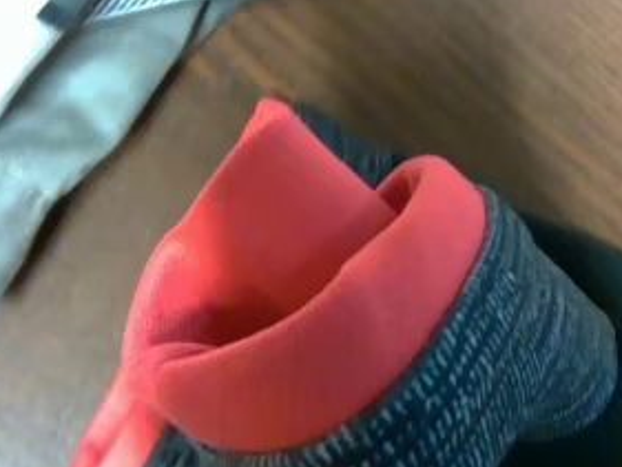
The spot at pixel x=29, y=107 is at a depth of 211 mm.
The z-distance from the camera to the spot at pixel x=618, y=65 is 288 mm.
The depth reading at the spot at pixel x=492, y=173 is 267 mm.
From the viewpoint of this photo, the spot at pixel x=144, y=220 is 239 mm away.
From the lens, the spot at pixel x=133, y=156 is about 242 mm away.
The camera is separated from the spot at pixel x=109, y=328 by 231 mm.
